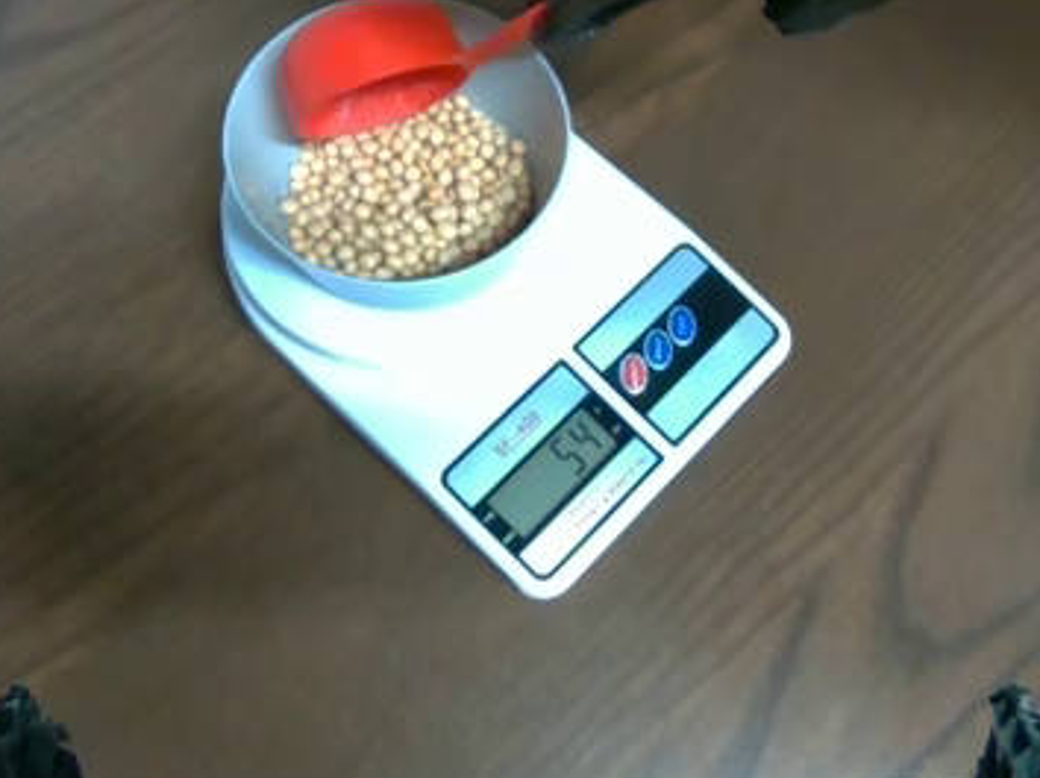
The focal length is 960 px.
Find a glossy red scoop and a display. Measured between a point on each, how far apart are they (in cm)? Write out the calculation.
Glossy red scoop: at (377, 60), depth: about 29.9 cm
Display: at (577, 447), depth: about 36.4 cm
Gap across the image: about 13.9 cm
Depth gap = 36.4 - 29.9 = 6.5 cm
Straight-line distance = sqrt(gap across the image^2 + depth gap^2) = sqrt(13.9^2 + 6.5^2) = 15.3 cm
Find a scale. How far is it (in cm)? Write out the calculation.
Pixel: (539, 394)
Opposite edges: (356, 430), (612, 167)
Span in pixels = sqrt((612 - 356)^2 + (430 - 167)^2) = 367 px
Physical span: about 15.2 cm
Depth = focal length * physical span / span in pixels = 960 * 15.2 / 367 = 39.8 cm
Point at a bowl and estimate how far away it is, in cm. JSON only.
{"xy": [512, 89], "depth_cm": 35.6}
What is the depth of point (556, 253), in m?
0.383
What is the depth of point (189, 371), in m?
0.386
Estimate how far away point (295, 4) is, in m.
0.448
